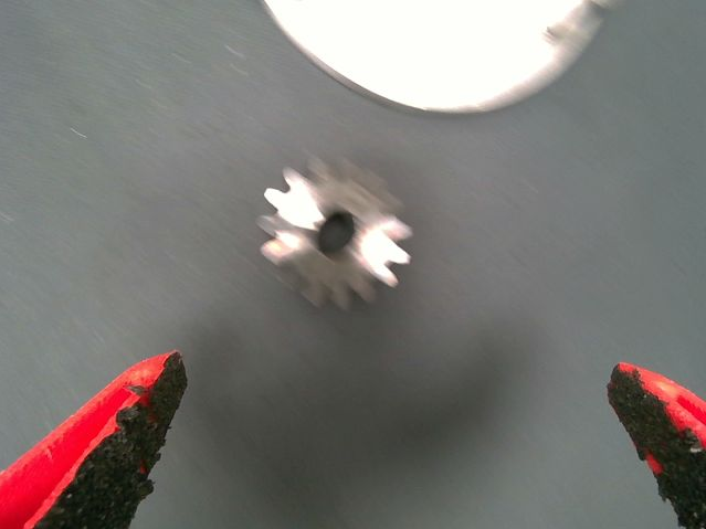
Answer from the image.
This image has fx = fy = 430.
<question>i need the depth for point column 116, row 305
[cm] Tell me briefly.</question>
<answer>14.1 cm or so.</answer>
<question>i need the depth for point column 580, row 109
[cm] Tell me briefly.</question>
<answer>17.1 cm or so.</answer>
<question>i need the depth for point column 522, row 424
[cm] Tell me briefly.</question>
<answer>18.0 cm or so.</answer>
